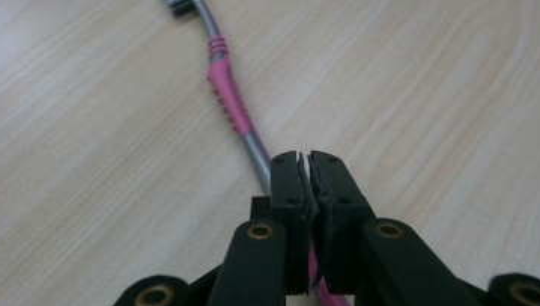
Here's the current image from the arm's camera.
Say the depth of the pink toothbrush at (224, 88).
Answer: 140 millimeters
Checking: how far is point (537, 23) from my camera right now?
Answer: 156 millimeters
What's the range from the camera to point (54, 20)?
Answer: 167 millimeters
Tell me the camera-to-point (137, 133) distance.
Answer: 140 millimeters
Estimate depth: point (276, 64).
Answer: 151 millimeters
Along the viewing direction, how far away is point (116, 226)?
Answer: 125 millimeters
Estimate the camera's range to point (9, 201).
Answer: 130 millimeters
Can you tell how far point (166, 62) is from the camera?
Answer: 154 millimeters
